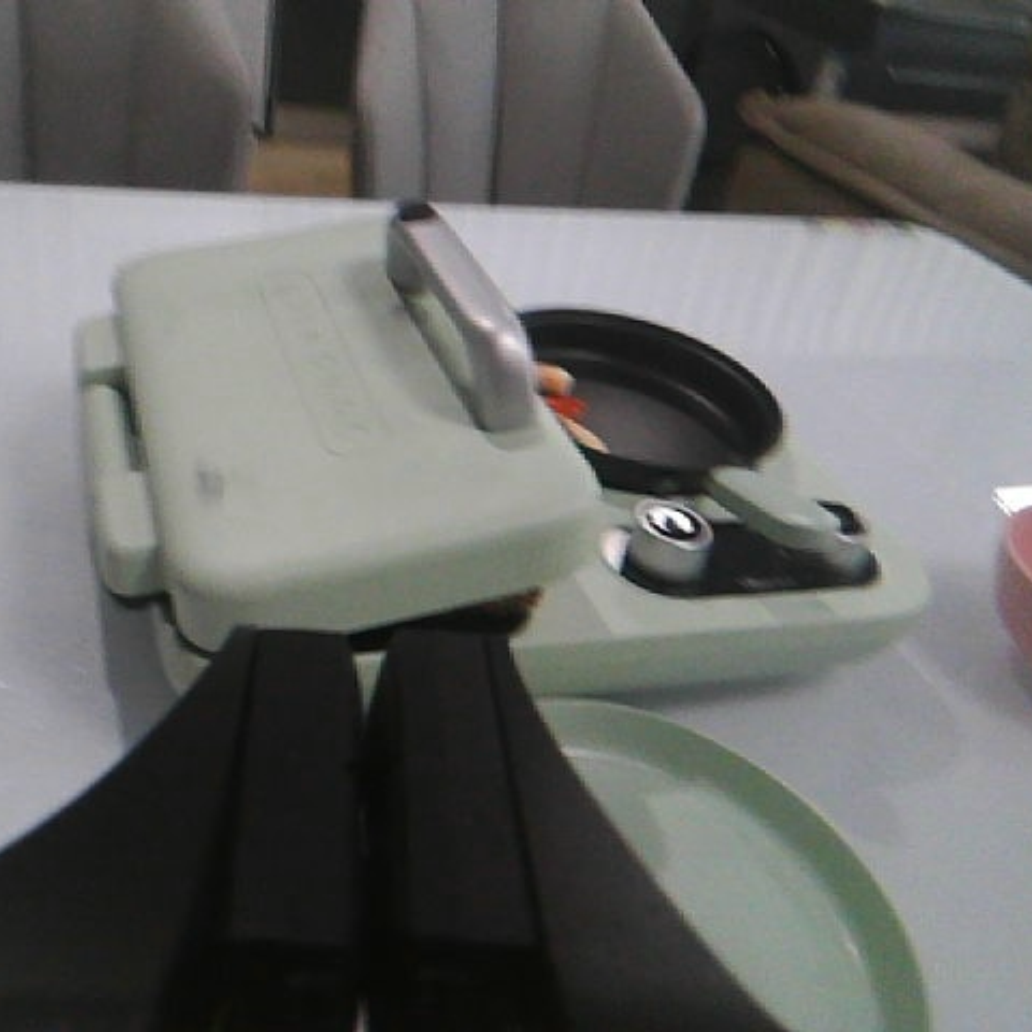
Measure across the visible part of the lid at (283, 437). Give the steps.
True span ≈ 15.0 cm
Edge pixels: (147, 464), (531, 390)
Span in the image = √((531 − 147)² + (464 − 390)²) = 391 px
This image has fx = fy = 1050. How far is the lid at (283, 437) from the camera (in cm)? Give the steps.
Depth = focal length × true span / span in the image = 1050 × 15.0 / 391 = 40.3 cm
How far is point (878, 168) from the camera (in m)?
1.66
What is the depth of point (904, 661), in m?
0.53
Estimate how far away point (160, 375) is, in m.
0.45
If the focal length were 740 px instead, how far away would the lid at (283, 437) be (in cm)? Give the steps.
Depth = focal length × true span / span in the image = 740 × 15.0 / 391 = 28.4 cm
